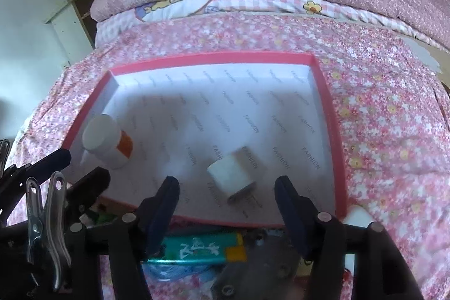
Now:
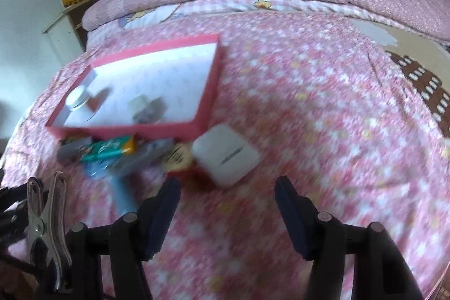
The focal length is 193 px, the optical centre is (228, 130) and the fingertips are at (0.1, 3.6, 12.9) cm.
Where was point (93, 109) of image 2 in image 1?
[126, 154]
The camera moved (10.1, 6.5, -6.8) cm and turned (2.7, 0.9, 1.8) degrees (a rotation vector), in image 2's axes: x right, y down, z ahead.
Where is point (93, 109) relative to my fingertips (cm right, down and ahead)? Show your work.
Match in image 1: (126, 154)
Lens distortion: too large to triangulate
Depth ≈ 23.6 cm
Right of the camera ≈ -20.3 cm
Down from the camera ≈ -3.1 cm
Offset = (right, down, depth) - fingertips = (-20.3, -3.1, 23.6) - (0.1, 3.6, 12.9) = (-20.4, -6.7, 10.7) cm
Between the fingers? no
